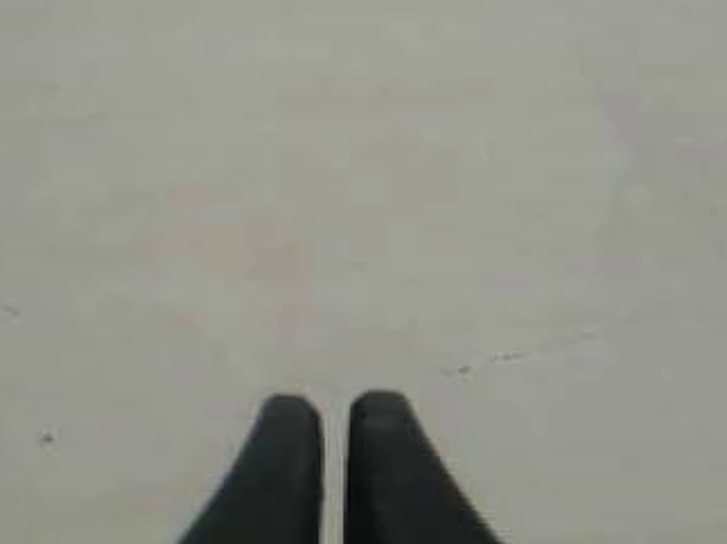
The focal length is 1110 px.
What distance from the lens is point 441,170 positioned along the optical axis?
1.419 feet

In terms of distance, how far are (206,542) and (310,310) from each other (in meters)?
0.288

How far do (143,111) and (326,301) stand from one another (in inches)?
5.76

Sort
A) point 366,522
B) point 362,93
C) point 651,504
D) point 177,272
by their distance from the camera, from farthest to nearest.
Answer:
point 362,93, point 177,272, point 651,504, point 366,522

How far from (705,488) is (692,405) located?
0.031 meters

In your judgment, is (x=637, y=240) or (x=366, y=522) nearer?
(x=366, y=522)

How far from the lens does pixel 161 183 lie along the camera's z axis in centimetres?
43.3

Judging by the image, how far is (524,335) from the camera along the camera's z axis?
0.364 meters

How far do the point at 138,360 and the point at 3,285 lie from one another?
0.214 ft

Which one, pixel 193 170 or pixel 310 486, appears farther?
pixel 193 170

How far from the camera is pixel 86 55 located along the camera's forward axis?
510mm

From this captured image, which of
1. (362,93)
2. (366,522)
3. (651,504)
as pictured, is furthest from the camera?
(362,93)

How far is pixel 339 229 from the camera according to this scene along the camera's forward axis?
16.05 inches

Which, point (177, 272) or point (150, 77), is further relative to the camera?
point (150, 77)

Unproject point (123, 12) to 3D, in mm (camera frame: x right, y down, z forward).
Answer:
(-119, -128, 541)

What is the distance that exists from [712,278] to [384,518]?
12.26 inches

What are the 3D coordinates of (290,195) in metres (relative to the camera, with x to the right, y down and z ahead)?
(-0.028, -0.029, 0.424)

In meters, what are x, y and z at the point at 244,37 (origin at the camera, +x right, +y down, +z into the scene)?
(-0.056, -0.111, 0.517)

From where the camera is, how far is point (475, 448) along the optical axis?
33.1 centimetres

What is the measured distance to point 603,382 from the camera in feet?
1.140

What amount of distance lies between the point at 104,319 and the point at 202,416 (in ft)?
0.189

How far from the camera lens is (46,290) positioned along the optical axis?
1.273 ft

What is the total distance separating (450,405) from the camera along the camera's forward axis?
0.343m
